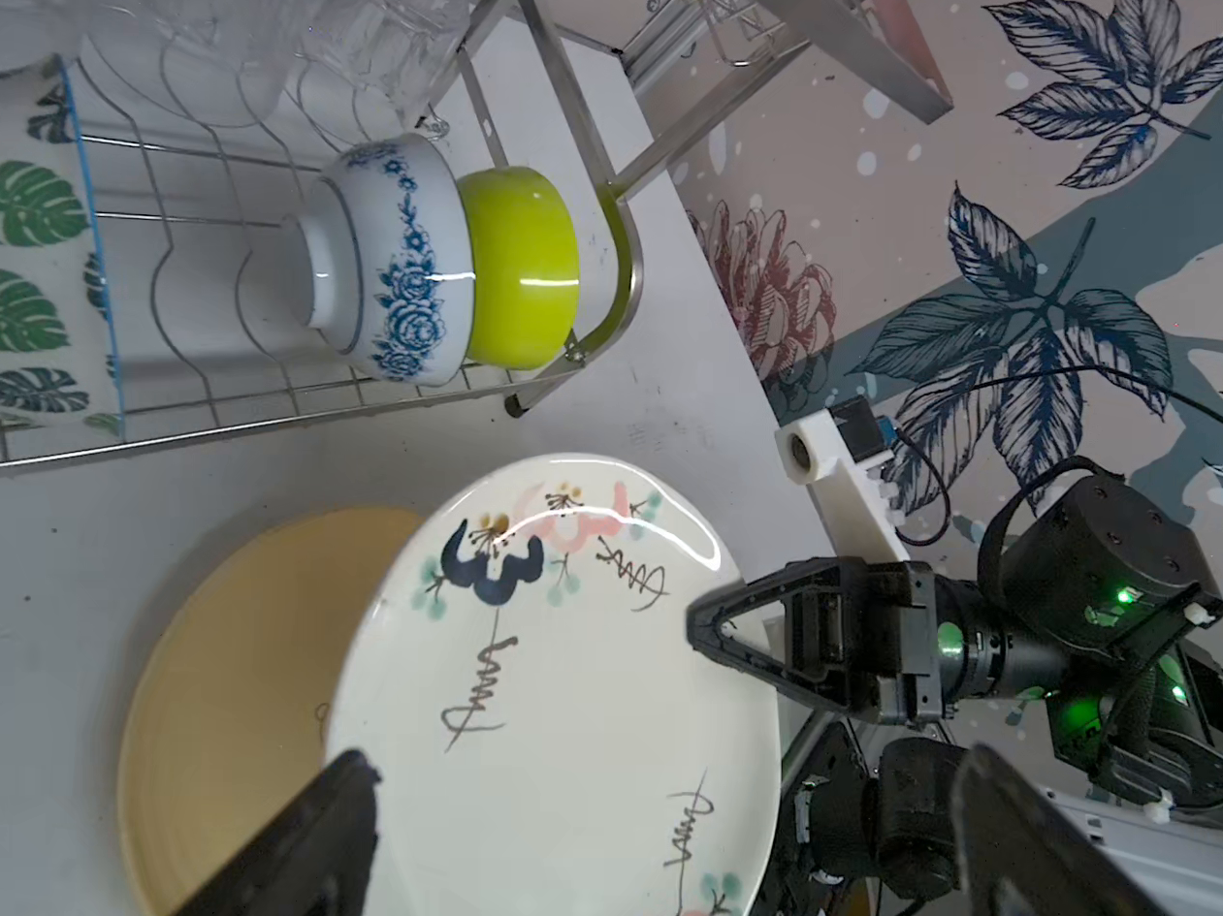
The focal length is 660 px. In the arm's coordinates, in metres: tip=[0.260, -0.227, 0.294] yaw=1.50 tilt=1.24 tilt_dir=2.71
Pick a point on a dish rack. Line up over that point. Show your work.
Dish rack: at (230, 373)
Spot straight below the gripper: (149, 863)
Offset right in the picture ~ -0.038 m, after correcting for the viewing angle (in raw pixels, the point is right of the landing spot)
Offset up in the picture ~ 0.200 m
Picture right, in the arm's axes = (cos(yaw), sin(yaw)) = (cos(1.50), sin(1.50)) = (0.071, 0.997)
Picture up, in the arm's axes = (-sin(yaw), cos(yaw)) = (-0.997, 0.071)
Move = offset right * picture right + offset up * picture up = -0.038 * (0.071, 0.997) + 0.200 * (-0.997, 0.071) = (-0.202, -0.024) m
Target = tip + move = (0.260, -0.227) + (-0.202, -0.024) = (0.058, -0.251) m
Length of the move = sqrt((-0.202)**2 + (-0.024)**2) = 0.203 m
Already lined up (within 0.02 m)? 0.203 >= 0.02, so no
